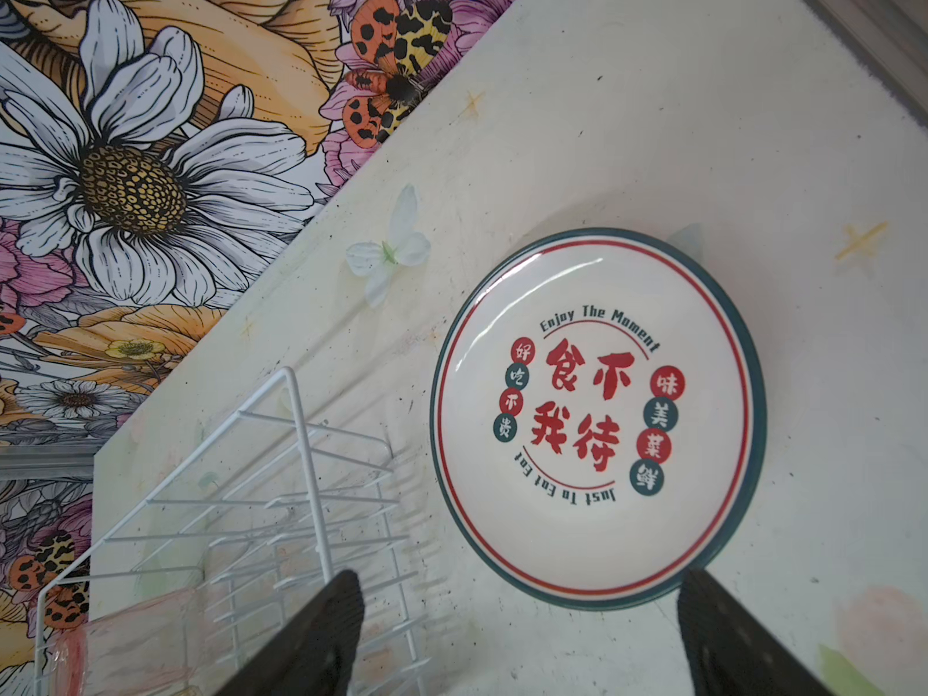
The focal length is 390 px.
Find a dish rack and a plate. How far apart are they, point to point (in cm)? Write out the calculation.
Dish rack: at (258, 520), depth ≈ 42.3 cm
Plate: at (598, 412), depth ≈ 23.1 cm
Offset across the image ≈ 35.5 cm
Depth offset = 42.3 - 23.1 = 19.2 cm
Total distance = √(offset across the image² + depth offset²) = √(35.5² + 19.2²) = 40.4 cm
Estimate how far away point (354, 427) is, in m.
0.366
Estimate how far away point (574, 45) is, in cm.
29.9
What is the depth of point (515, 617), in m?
0.259
